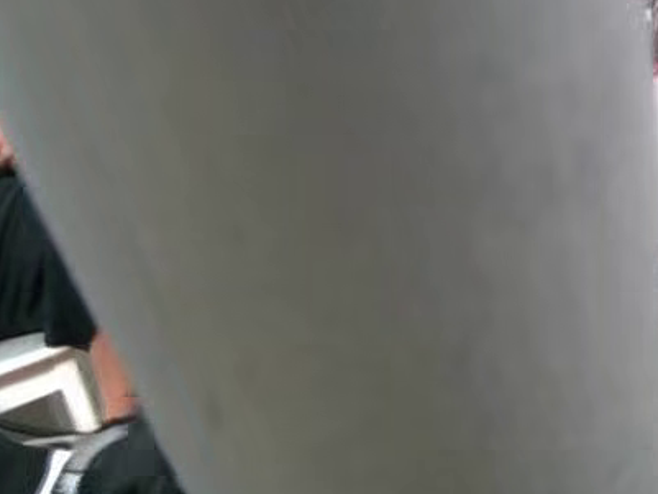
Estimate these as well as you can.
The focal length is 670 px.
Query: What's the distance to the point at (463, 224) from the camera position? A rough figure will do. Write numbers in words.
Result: two inches
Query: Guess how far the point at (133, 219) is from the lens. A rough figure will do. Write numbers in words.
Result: two inches
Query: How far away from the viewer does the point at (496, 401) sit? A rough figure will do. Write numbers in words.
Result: two inches
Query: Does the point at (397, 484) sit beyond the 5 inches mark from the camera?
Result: no
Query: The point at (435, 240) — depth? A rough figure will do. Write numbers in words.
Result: two inches
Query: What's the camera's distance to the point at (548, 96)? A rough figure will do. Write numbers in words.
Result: two inches
